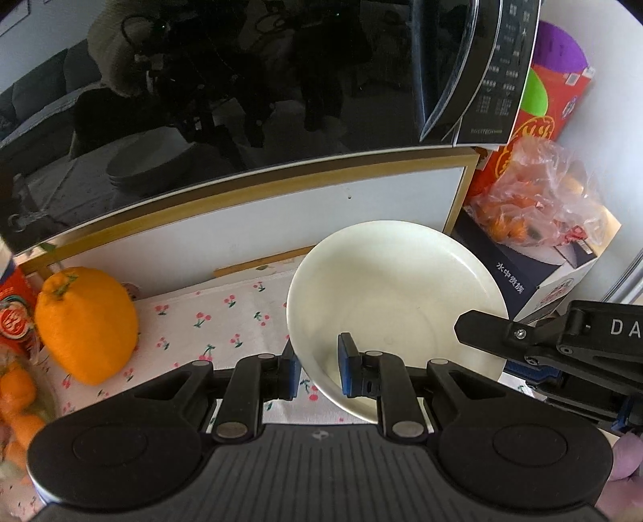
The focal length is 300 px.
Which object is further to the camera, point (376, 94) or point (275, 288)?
point (275, 288)

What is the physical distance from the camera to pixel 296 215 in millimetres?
286

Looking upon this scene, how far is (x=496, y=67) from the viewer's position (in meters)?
0.169

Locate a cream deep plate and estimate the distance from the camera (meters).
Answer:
(396,297), 0.187 meters

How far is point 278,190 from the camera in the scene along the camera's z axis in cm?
26.1

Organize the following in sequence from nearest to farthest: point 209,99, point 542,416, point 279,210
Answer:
point 542,416 < point 209,99 < point 279,210

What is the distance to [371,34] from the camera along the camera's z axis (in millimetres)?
144

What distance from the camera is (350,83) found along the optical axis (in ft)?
0.551

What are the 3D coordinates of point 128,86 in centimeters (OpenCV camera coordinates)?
(-10.9, -10.6, 12.0)

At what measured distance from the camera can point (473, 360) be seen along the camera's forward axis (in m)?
0.145

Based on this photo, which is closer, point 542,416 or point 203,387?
point 542,416

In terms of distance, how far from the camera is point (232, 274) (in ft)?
0.944

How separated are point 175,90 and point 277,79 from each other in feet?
0.201

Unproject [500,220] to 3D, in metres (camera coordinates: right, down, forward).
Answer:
(0.298, -0.086, 0.422)

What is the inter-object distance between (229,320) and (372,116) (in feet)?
0.667

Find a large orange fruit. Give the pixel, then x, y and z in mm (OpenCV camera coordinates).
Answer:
(87, 321), at (-167, 36, 166)

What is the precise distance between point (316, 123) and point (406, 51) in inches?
3.32

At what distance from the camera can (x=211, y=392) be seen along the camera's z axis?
0.083 metres

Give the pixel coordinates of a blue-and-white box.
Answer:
(535, 281)

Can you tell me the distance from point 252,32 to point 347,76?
0.068 m

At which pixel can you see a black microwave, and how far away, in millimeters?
(241, 100), 156 millimeters

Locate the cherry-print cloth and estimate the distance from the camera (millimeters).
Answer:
(225, 321), 252 millimeters
